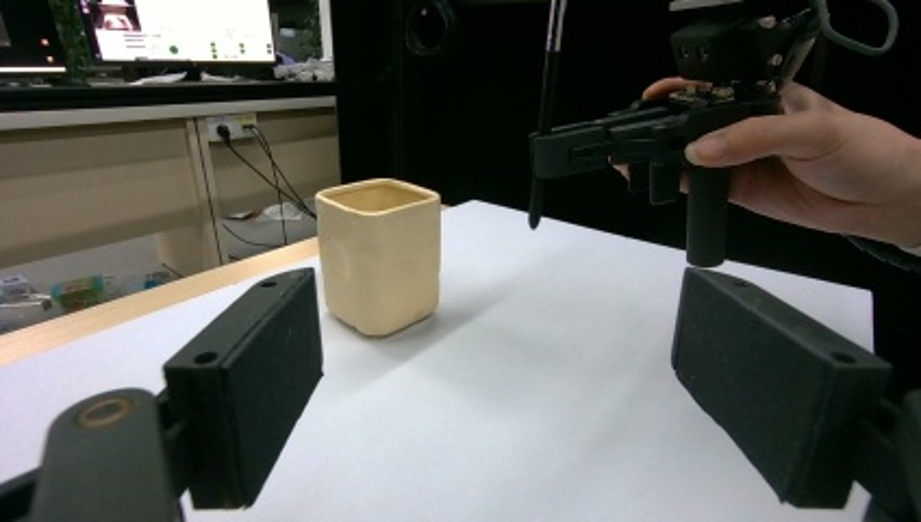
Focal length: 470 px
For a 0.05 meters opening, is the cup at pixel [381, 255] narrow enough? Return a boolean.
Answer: False
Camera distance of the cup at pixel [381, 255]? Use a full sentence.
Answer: The camera sees the cup at pixel [381, 255] at a depth of 0.348 meters.
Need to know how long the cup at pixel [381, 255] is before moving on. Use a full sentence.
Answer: The longest side of the cup at pixel [381, 255] is approximately 0.138 meters.
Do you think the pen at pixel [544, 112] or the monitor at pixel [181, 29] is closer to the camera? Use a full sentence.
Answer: Checking the pen at pixel [544, 112] against the monitor at pixel [181, 29], the one with less depth is the pen.
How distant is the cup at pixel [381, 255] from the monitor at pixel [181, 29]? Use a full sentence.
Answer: The vector from the monitor at pixel [181, 29] to the cup at pixel [381, 255] has a length of 1.790 meters.
